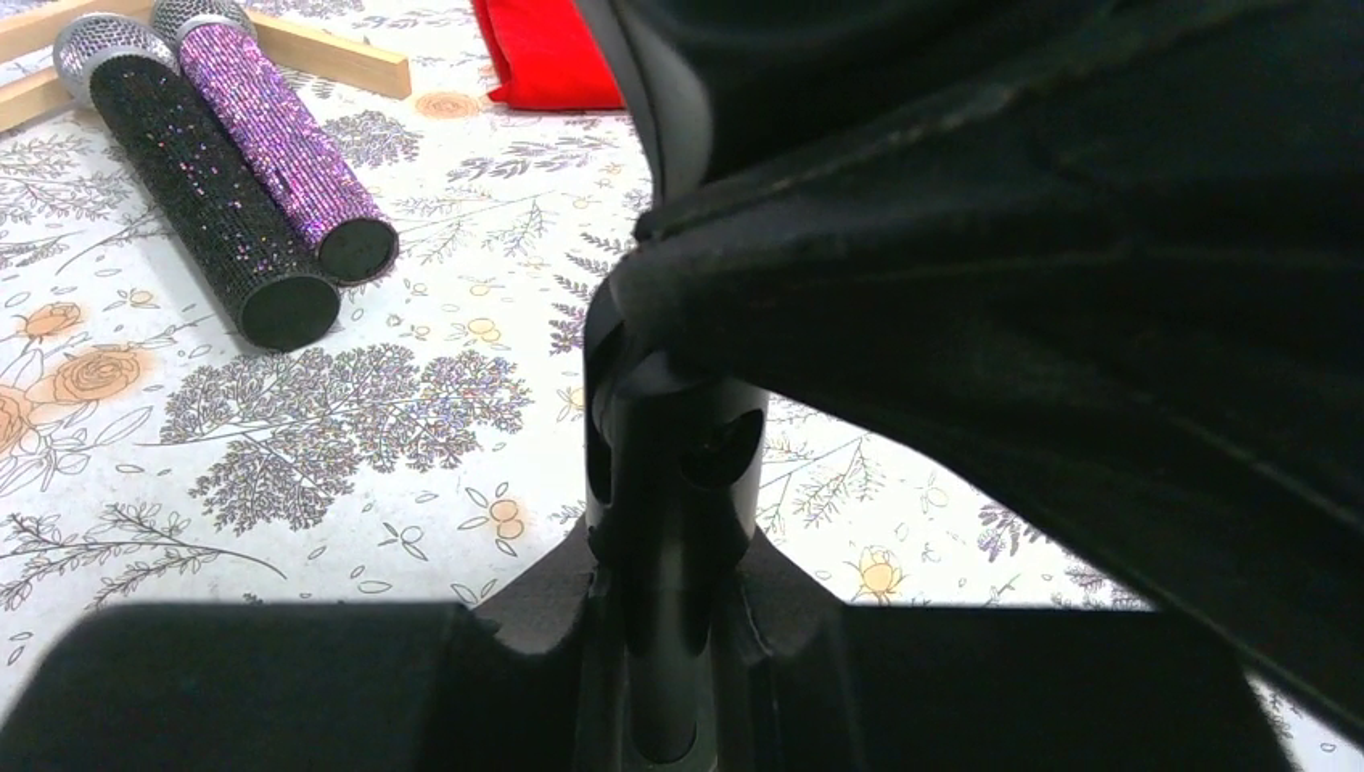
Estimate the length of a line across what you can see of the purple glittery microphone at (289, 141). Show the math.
Real span ≈ 3.8 cm
Endpoints: (251, 168), (317, 122)
Span in the image = √((317 - 251)² + (168 - 122)²) = 80 px
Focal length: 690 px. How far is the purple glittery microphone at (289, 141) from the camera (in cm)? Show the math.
Distance from the camera = focal length · real span / span in the image = 690 · 3.8 / 80 = 32.8 cm
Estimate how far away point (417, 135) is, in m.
0.399
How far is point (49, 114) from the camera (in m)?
0.361
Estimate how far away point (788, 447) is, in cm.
28.6
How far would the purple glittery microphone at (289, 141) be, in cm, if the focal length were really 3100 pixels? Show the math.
Distance from the camera = focal length · real span / span in the image = 3100 · 3.8 / 80 = 147.2 cm
